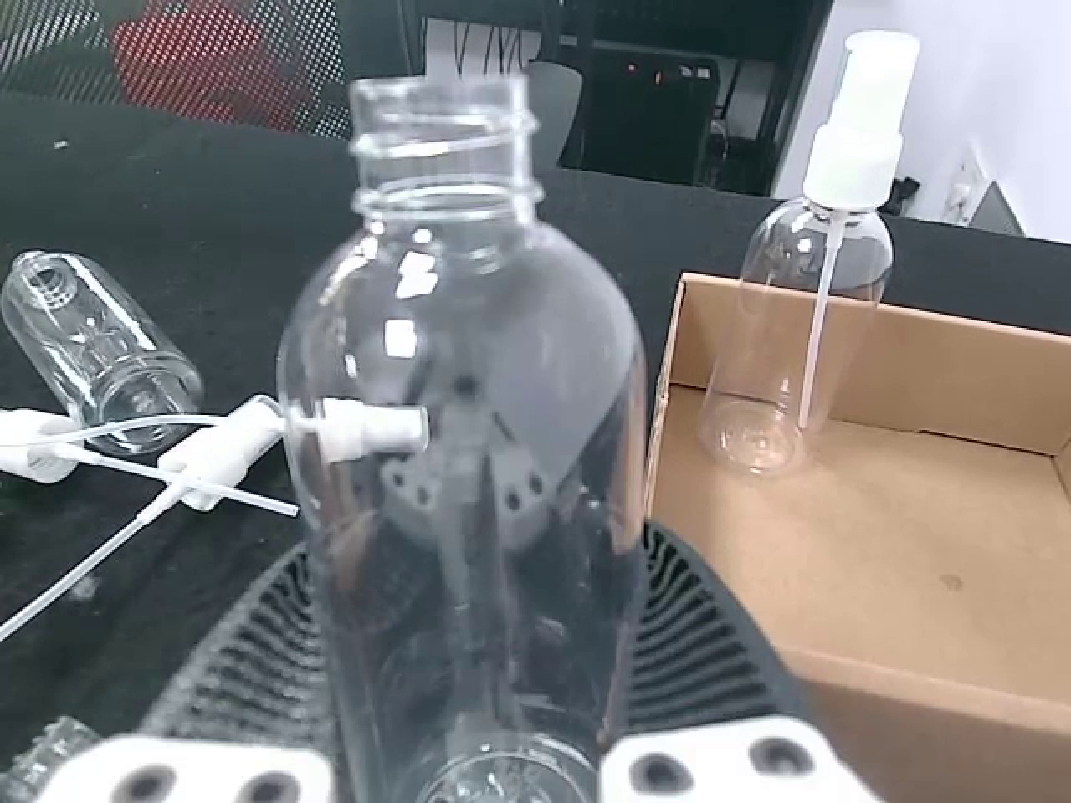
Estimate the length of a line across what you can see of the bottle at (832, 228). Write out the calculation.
Physical span: about 15.7 cm
Edges: (737, 467), (909, 36)
Span in pixels = sqrt((909 - 737)^2 + (467 - 36)^2) = 464 px
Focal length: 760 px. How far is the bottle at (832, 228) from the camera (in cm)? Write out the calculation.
Depth = focal length * physical span / span in pixels = 760 * 15.7 / 464 = 25.7 cm
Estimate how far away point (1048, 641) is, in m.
0.265
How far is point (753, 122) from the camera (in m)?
1.797
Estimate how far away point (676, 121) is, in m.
1.517
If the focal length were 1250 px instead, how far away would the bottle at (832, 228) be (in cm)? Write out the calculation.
Depth = focal length * physical span / span in pixels = 1250 * 15.7 / 464 = 42.3 cm
